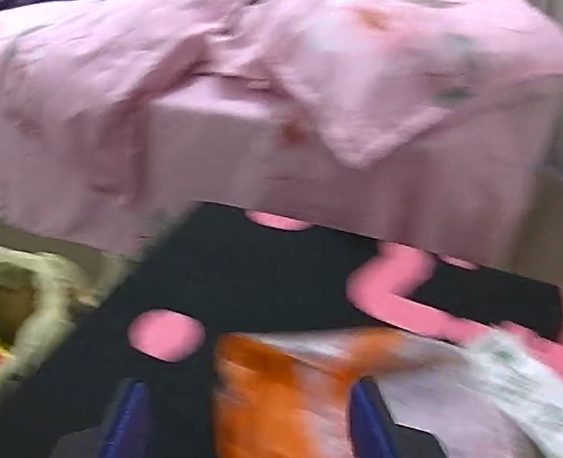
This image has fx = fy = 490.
1. Give the depth of the white-and-green pack near (557, 418) relative to the camera. Answer in a sentence.
Its depth is about 22.7 centimeters.
2. Which of point (214, 63) and the orange wrapper near (293, 450) is at the greater distance from the camera? Tell me briefly.
Point (214, 63), by depth.
3. Which of point (221, 309) and point (476, 179) is at the front, depth-wise? Tell me briefly.
Point (221, 309).
4. Depth of point (505, 128) from the viewer? Answer in a sentence.
That's 52.6 centimeters.
5. In terms of distance from the camera, does point (418, 150) exceed point (113, 98)?
No
